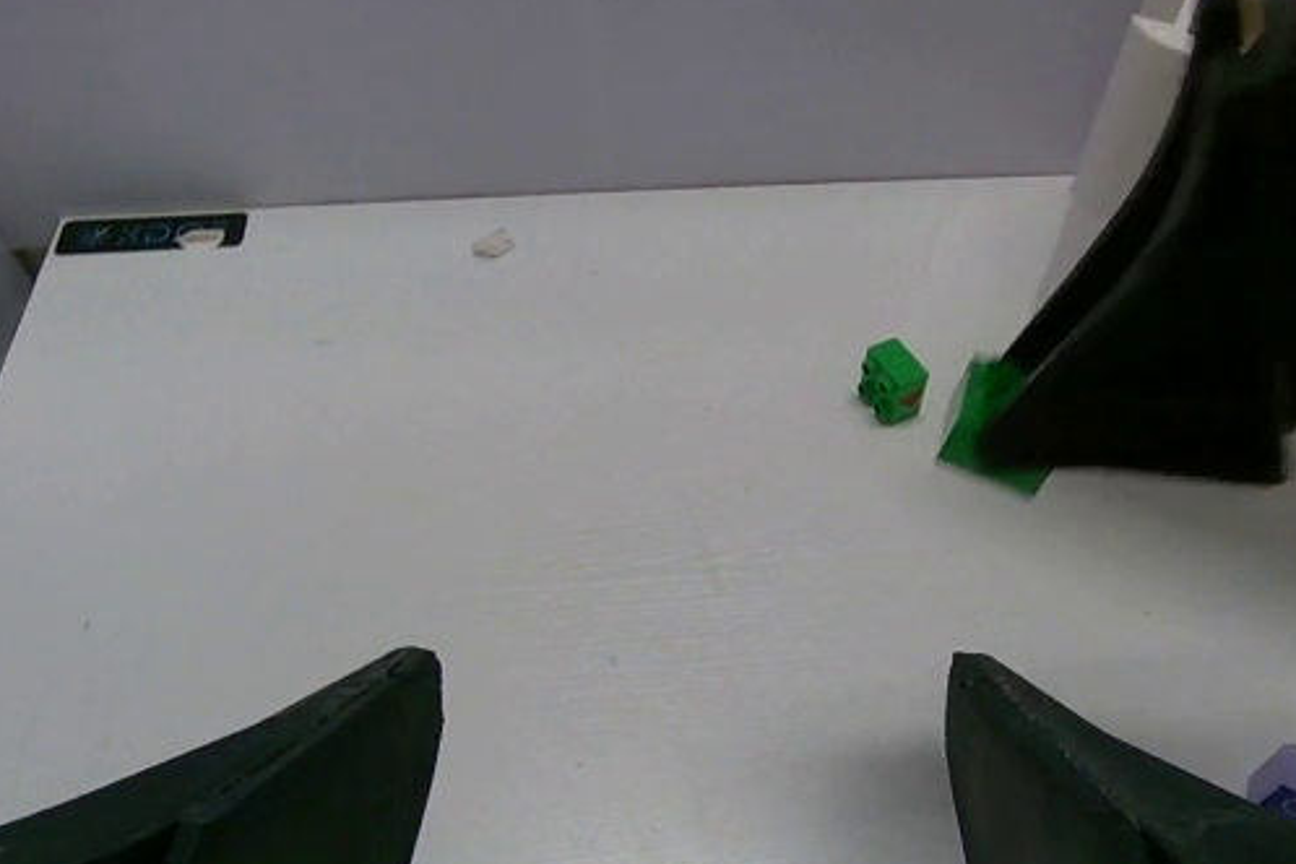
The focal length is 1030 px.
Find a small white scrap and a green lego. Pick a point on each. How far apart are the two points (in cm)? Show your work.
Small white scrap: pixel (498, 243), depth ~ 63.4 cm
Green lego: pixel (891, 373), depth ~ 53.9 cm
Difference in the image plane ~ 24.9 cm
Depth difference = 63.4 - 53.9 = 9.5 cm
Straight-line distance = sqrt(difference in the image plane**2 + depth difference**2) = sqrt(24.9**2 + 9.5**2) = 26.7 cm
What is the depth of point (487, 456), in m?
0.534
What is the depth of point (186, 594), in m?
0.477
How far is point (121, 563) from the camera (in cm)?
48.6
